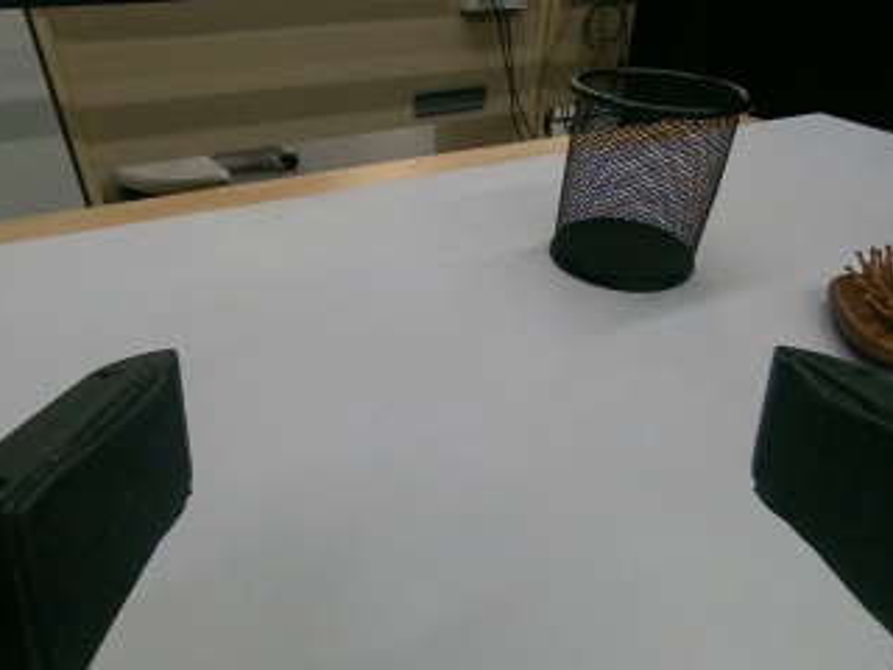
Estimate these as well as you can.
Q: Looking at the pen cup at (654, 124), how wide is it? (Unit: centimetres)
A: Approx. 7.7cm
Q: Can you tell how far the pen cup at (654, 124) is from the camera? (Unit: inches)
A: Approx. 11.1in
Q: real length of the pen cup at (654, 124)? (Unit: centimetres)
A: Approx. 12.5cm
